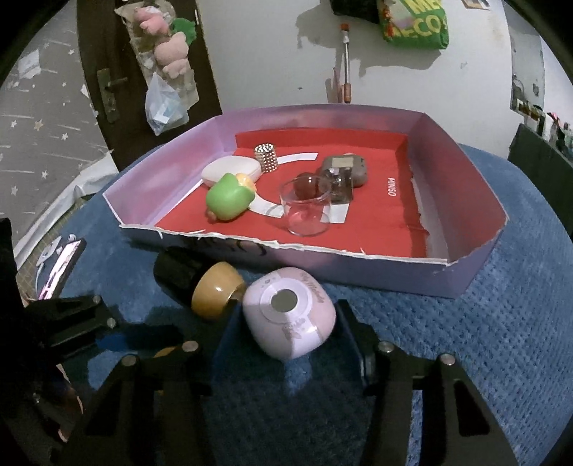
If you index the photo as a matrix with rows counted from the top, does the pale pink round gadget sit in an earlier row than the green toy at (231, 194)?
No

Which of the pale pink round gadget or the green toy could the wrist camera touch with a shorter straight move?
The pale pink round gadget

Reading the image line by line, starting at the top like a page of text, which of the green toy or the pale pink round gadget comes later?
The pale pink round gadget

